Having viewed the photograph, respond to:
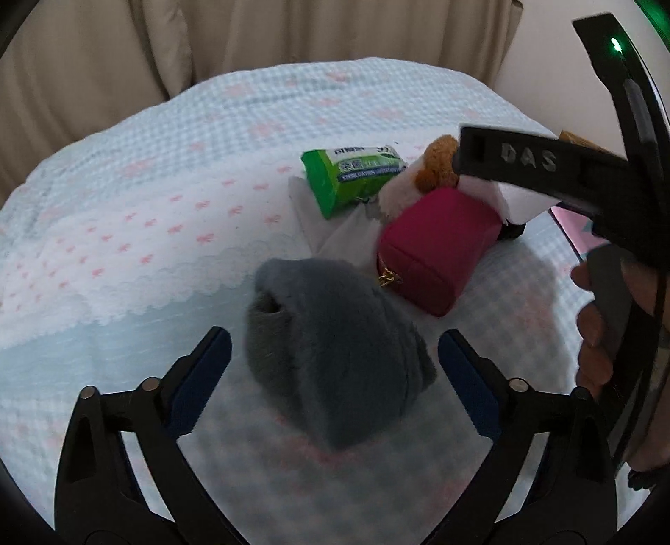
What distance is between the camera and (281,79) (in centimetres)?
40.3

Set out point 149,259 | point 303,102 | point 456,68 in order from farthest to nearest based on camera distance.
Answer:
1. point 456,68
2. point 303,102
3. point 149,259

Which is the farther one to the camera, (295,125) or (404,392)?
(295,125)

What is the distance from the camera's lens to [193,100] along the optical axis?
390 millimetres

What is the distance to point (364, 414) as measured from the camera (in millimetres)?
97

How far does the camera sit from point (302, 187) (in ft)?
0.821

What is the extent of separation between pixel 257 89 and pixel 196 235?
0.357 meters

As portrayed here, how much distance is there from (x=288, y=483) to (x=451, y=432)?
3.81 inches

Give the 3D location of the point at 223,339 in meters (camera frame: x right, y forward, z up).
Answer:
(-0.046, 0.099, -0.028)

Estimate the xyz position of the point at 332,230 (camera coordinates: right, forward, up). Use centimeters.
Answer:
(-0.2, 21.5, 3.4)

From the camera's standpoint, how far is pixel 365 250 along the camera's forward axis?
0.652 ft

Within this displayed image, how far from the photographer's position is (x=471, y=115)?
436mm

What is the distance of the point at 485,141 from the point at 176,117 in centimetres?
55.0

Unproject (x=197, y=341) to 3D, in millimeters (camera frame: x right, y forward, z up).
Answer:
(-92, 153, -47)

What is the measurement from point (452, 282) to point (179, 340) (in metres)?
0.184

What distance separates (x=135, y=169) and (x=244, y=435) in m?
0.398

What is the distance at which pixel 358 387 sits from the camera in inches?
3.82

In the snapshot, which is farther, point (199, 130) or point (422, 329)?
point (199, 130)

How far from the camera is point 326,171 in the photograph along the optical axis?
212 millimetres

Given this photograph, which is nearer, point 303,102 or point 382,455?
point 382,455

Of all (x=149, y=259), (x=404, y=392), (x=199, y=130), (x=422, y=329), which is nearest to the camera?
(x=404, y=392)

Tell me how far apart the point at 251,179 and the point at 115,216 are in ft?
0.608

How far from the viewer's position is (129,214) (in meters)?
0.233
